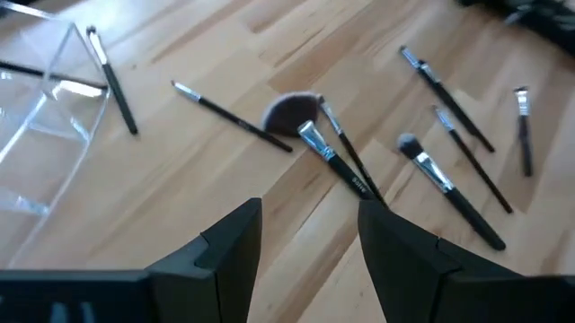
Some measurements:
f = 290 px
(1) Which has the lower depth value, the fan brush near (292,113) or pixel (466,26)? Tell me briefly.
Solution: The fan brush near (292,113), I think.
(2) How much distance separates the camera from pixel (108,131)? Tell me briefly.
Solution: Its depth is about 0.263 m.
(3) how much behind pixel (75,178) is pixel (401,154)
Tell me briefly.
Solution: Looks like 0.067 m.
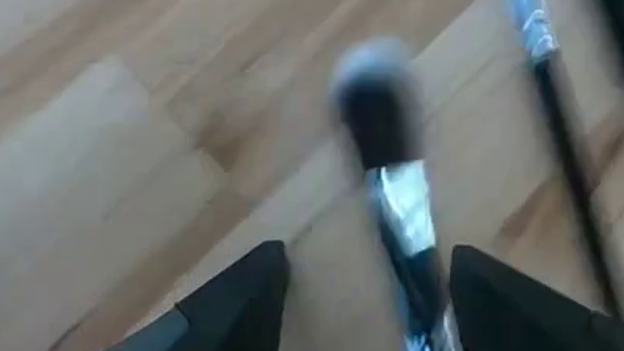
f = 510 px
(4) How much distance separates the camera from pixel (270,47)? Tell me briefly.
Solution: Its depth is about 0.101 m.
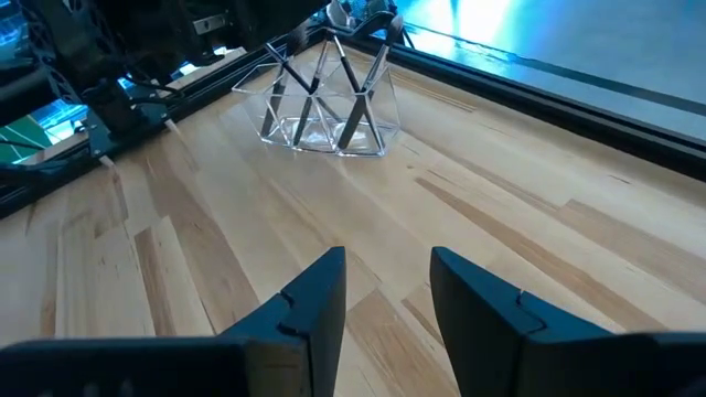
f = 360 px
(5) How much distance separates the camera from the holder near (325,110)? Tell me briefly.
Solution: Its depth is about 0.418 m.
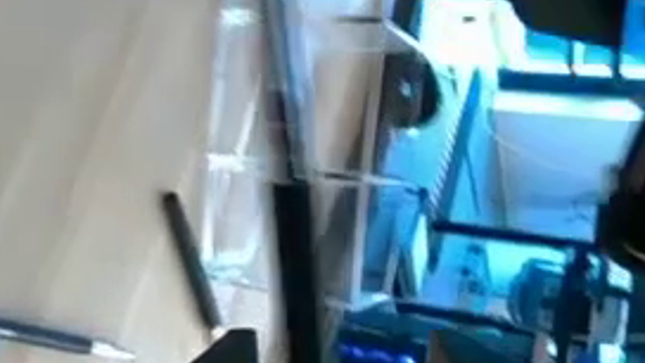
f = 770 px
(6) How much distance separates the camera from pixel (212,167)? Tell me briefly.
Solution: Its depth is about 0.361 m.
